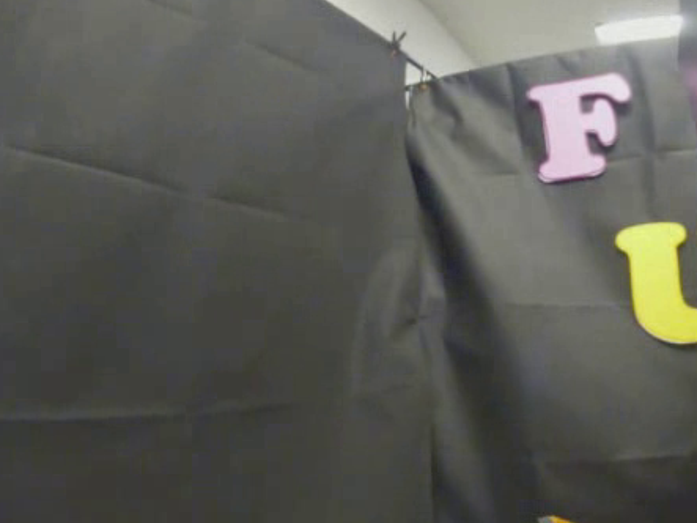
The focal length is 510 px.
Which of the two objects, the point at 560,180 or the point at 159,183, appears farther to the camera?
the point at 560,180

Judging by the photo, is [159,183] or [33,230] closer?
[33,230]

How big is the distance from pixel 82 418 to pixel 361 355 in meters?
0.647

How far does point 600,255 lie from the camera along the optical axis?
3.610 ft

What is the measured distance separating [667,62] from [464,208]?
2.689 ft

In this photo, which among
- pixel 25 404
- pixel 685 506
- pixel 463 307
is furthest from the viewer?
pixel 463 307

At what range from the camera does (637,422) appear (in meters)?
0.905

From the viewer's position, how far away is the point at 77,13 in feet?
2.309

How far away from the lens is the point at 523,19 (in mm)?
2857

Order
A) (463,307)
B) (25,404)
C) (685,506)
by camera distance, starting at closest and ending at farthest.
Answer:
(25,404), (685,506), (463,307)

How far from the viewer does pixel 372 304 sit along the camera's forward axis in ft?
3.958

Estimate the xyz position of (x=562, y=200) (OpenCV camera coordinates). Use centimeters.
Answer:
(54.9, -18.1, 120.7)

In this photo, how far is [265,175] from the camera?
1.035 metres

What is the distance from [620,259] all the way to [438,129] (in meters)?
0.715

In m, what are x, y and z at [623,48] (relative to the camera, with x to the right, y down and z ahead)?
(0.826, -0.762, 1.258)

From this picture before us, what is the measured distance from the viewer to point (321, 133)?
1.208m

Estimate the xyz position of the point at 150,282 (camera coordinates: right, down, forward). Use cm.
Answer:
(-33.0, 3.9, 79.1)

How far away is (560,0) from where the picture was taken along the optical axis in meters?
2.576

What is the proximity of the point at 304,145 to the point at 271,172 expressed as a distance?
14.7cm

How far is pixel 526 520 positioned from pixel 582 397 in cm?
35.9

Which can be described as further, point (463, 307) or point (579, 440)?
point (463, 307)

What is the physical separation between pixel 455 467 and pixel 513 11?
3058mm

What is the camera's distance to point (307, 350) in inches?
40.33
